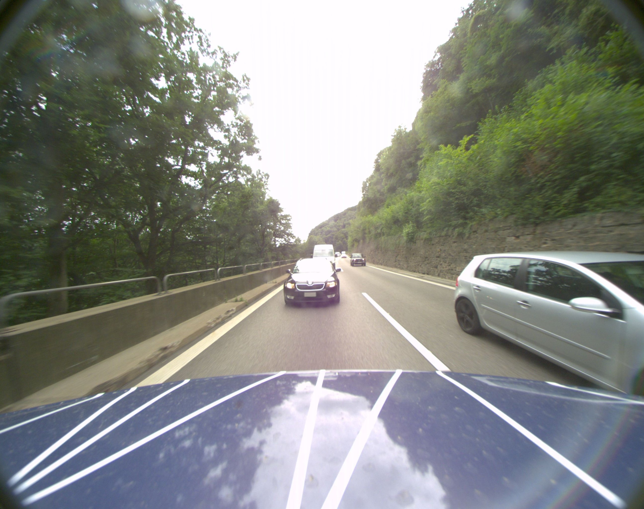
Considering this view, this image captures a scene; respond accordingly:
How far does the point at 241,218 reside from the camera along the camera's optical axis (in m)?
24.1

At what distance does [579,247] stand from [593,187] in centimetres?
156

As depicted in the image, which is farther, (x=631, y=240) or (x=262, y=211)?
(x=262, y=211)

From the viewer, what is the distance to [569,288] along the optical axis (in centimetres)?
370

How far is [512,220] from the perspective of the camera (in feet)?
26.3

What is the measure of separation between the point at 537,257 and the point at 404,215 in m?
12.8

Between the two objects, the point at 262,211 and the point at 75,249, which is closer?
the point at 75,249

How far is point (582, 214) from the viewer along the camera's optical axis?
240 inches

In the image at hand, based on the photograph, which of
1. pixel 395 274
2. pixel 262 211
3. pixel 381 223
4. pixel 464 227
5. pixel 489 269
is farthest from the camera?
pixel 381 223

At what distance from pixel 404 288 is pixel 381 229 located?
1975 centimetres

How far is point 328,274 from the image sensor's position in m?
9.66

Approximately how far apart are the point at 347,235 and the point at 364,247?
16236mm

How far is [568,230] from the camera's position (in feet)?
19.9

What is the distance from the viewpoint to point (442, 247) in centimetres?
1249

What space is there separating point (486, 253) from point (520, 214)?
73.2 inches

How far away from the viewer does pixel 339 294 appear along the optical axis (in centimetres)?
933

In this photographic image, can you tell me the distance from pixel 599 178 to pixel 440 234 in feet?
24.9

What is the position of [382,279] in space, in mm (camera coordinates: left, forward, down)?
(-3602, 13788, 1389)

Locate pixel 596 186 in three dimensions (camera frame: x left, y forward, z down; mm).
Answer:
(-6586, 5450, -1690)

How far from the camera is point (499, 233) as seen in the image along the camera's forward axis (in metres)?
8.50

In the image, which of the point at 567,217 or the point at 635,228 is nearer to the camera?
the point at 635,228

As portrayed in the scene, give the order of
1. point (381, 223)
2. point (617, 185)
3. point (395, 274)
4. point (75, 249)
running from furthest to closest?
point (381, 223) → point (395, 274) → point (75, 249) → point (617, 185)

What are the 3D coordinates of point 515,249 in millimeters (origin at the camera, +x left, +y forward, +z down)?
(-6488, 7636, -259)
